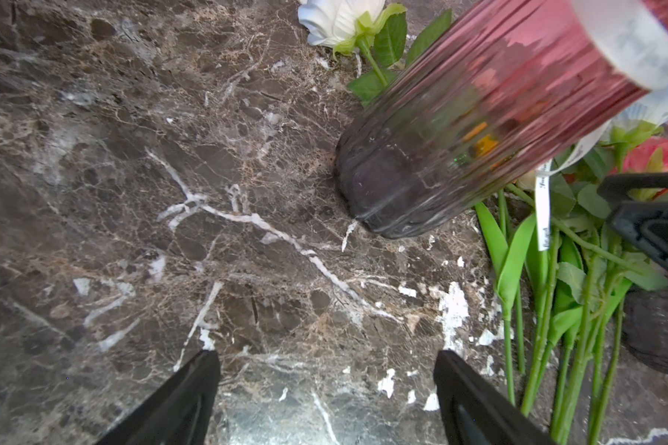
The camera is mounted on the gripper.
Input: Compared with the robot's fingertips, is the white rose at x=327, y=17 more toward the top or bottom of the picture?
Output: top
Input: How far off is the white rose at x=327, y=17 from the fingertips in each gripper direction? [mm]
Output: right by 2 millimetres, up by 134 millimetres, forward by 180 millimetres
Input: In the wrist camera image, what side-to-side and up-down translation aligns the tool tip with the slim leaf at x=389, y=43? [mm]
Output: right by 55 millimetres, up by 119 millimetres
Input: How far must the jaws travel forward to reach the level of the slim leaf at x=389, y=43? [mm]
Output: 192 millimetres
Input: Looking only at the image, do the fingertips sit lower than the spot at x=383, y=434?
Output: no
